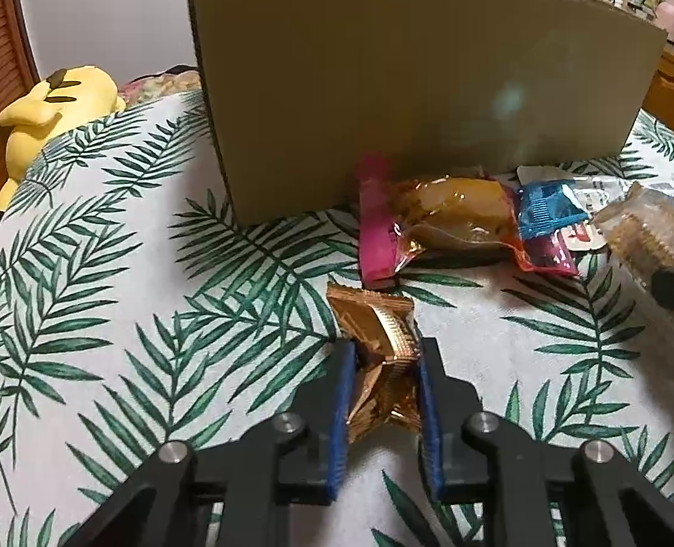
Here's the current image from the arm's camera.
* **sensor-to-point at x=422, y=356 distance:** 0.108 metres
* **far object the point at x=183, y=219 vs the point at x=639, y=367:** the point at x=183, y=219
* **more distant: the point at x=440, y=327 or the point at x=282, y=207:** the point at x=282, y=207
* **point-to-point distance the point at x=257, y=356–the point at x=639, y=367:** 0.173 metres
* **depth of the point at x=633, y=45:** 0.153 metres
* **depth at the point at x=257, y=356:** 0.150 metres
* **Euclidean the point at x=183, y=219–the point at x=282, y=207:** 0.062 metres
